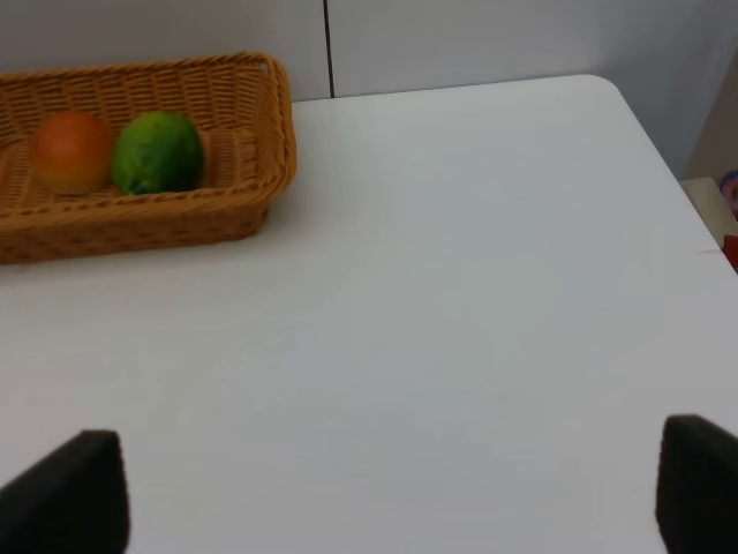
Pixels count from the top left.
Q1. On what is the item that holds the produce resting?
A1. A white tabletop

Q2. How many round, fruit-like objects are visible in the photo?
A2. Two

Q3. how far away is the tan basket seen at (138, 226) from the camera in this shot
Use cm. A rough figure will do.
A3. 49

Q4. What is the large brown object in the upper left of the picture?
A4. A wicker basket

